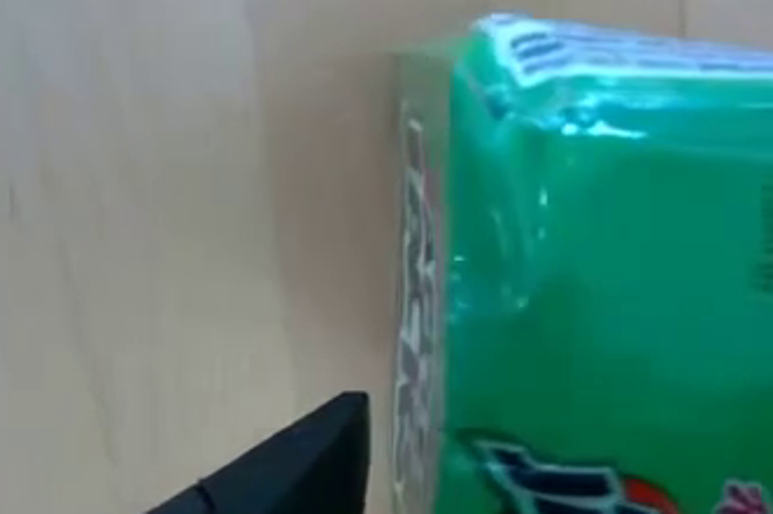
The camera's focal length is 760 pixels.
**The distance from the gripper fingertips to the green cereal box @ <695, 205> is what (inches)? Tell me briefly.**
Distance from the claw tips to the green cereal box @ <695, 205> is estimated at 2.5 inches.

